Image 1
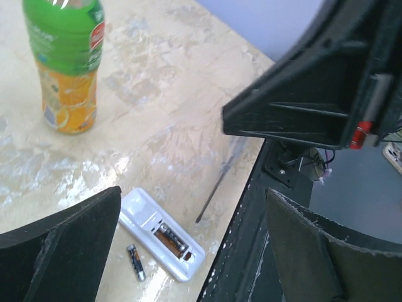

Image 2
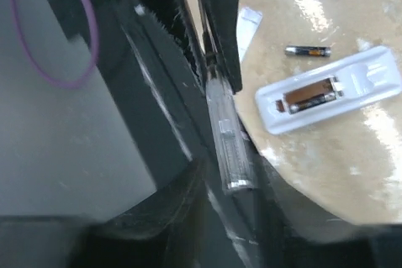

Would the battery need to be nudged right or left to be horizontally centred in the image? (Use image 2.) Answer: left
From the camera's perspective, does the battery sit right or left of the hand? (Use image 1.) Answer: left
